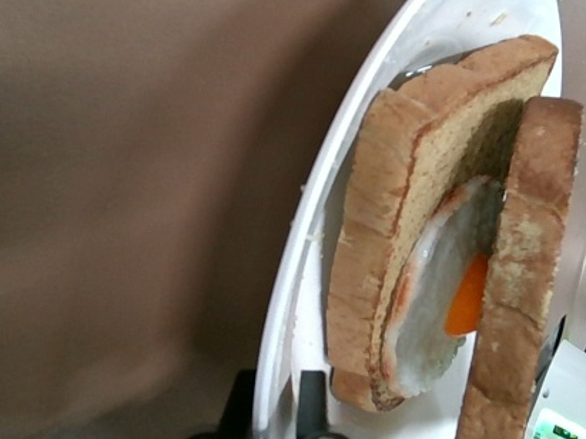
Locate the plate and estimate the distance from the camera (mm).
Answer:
(484,4), 175 mm

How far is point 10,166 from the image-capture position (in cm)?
9.8

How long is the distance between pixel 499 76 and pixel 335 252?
0.08 m

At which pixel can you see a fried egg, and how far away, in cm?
[469, 295], 19.8 cm

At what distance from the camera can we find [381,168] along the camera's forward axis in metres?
0.14

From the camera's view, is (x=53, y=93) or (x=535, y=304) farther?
(x=535, y=304)

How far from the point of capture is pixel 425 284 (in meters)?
0.18

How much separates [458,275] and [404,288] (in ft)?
0.10

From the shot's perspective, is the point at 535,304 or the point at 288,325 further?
the point at 535,304

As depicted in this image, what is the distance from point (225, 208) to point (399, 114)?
51 millimetres

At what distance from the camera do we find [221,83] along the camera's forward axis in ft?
0.43

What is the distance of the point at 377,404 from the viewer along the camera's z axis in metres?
0.20

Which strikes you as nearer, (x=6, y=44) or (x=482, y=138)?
(x=6, y=44)

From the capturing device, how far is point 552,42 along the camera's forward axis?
0.729 feet

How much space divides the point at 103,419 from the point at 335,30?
0.12 metres

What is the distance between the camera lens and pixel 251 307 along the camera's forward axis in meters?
0.17

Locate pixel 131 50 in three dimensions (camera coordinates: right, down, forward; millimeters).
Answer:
(-32, -34, 110)

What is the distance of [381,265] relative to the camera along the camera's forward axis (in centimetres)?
16.3

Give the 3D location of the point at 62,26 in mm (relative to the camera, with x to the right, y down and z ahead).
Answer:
(-41, -34, 98)
